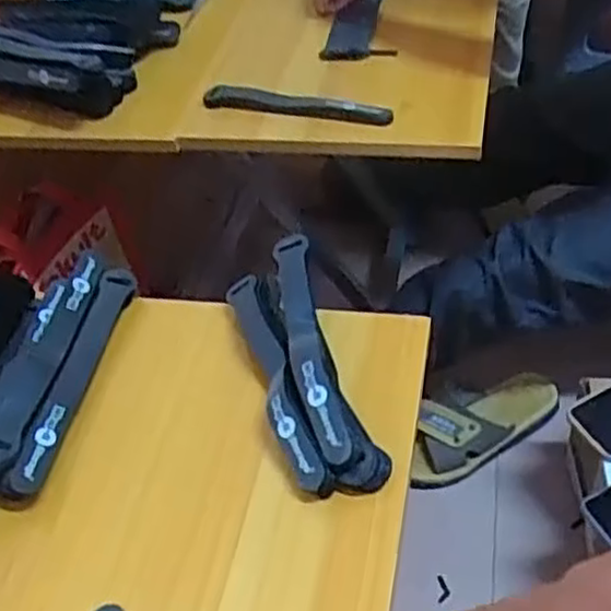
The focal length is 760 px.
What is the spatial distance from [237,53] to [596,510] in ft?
2.47

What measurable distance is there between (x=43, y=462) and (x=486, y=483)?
0.67m

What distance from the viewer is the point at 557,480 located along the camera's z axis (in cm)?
99.7

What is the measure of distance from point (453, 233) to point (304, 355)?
926mm

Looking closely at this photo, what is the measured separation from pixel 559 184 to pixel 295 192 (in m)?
0.43

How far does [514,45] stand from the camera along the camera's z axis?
136.3 cm

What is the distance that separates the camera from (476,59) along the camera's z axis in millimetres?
836

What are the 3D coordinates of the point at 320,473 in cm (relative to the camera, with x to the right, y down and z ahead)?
(0.9, 10.1, 44.8)

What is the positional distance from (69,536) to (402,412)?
228 millimetres

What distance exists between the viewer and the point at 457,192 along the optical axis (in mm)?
1252

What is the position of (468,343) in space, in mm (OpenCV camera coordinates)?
(204, 48, 934)

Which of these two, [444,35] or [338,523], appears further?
[444,35]

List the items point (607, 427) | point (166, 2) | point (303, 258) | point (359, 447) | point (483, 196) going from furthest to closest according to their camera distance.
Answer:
point (483, 196), point (166, 2), point (607, 427), point (303, 258), point (359, 447)

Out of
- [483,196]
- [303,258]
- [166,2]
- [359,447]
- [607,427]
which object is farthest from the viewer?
[483,196]

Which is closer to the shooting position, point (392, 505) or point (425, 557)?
point (392, 505)

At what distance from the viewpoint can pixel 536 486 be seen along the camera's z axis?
995 mm

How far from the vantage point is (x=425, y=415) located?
39.38 inches

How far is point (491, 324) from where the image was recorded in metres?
0.90

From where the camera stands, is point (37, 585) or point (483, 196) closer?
point (37, 585)

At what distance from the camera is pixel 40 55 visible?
78.3cm

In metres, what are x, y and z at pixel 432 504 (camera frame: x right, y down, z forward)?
(0.168, 0.263, 0.986)

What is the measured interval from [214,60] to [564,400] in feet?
2.24

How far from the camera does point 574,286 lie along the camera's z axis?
0.88m
